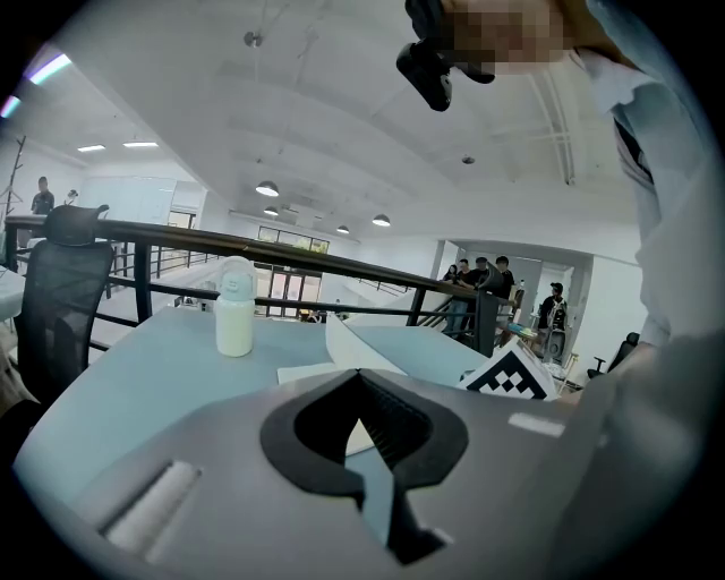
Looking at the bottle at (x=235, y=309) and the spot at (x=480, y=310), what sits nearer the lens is the bottle at (x=235, y=309).
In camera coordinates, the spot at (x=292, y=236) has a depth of 6.2 metres.
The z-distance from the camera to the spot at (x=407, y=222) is 5.2 metres.
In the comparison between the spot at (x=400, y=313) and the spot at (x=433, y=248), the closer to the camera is the spot at (x=400, y=313).
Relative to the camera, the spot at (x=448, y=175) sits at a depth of 3.4 metres.
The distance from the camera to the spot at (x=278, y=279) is 6.6 metres.
